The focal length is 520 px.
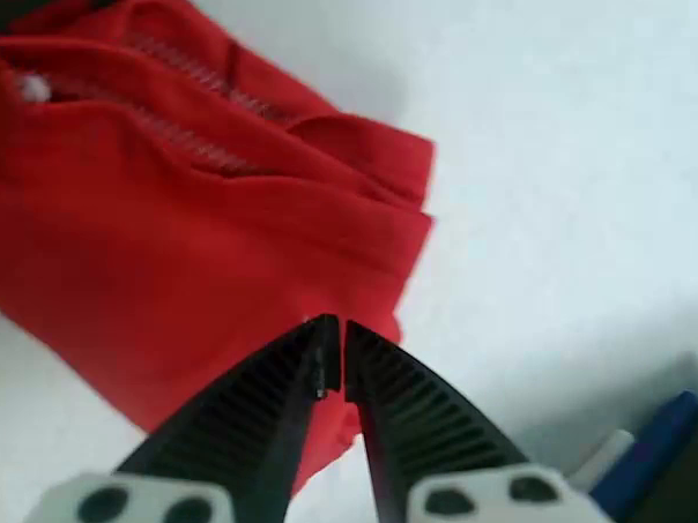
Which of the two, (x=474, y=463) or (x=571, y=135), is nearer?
(x=474, y=463)

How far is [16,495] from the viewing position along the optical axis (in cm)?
17.9

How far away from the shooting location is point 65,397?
0.17 m

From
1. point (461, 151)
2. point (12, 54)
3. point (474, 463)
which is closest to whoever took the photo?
point (474, 463)

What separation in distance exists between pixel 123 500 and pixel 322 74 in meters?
0.12

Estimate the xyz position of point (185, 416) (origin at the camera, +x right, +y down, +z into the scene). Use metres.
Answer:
(-0.029, 0.028, 0.095)

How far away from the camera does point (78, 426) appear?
0.573 ft

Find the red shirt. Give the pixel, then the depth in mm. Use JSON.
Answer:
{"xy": [160, 247], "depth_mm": 150}

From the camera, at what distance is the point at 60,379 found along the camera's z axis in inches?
6.70

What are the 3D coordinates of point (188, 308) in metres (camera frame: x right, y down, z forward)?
(-0.047, 0.014, 0.155)

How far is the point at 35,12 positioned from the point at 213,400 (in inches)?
4.37

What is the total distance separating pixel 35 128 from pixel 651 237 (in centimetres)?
19.0

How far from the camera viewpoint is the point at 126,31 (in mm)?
138

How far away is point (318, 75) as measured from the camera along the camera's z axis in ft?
0.51

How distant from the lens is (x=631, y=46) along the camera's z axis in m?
0.16

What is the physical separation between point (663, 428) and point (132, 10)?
0.21 meters

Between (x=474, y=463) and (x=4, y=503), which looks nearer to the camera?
(x=474, y=463)

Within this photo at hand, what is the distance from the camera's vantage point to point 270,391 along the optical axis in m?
0.10
